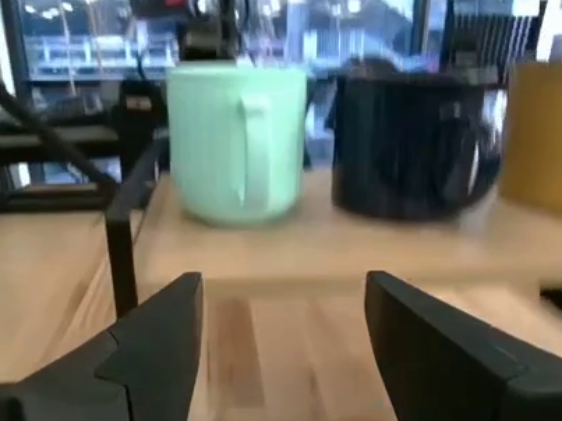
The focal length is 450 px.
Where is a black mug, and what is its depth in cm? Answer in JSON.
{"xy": [416, 137], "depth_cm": 25.6}
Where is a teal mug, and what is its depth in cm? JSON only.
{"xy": [236, 105], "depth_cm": 23.7}
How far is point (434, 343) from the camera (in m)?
0.07
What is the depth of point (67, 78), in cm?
328.6
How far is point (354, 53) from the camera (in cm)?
340.9
